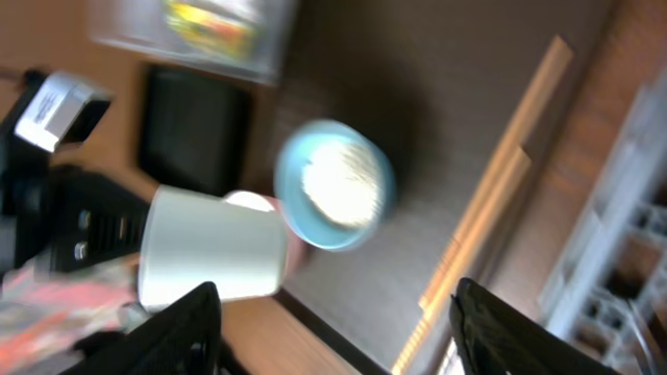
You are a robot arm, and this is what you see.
How far does the surface at 389,138 sit from the surface at 496,216 (centimetres)?

11.8 cm

The surface at 496,216 vs the surface at 339,75: is the first one nearer the camera?

yes

Depth of the surface at 518,107 minus depth of the surface at 638,102 (centimetres)?

4.1 cm

Can you estimate how far the surface at 339,75 is from the surface at 638,102 (centimetres)?

24.5 cm

Give the 3D distance separating the surface at 230,34 and the surface at 518,107. Report lengths in centimetres.

33.7 cm

Need the farther of the surface at 230,34 and the surface at 389,138 from the camera.

the surface at 230,34

How far away does the surface at 579,89 sit from the point where this was shot (centimetres)?

23.3 cm

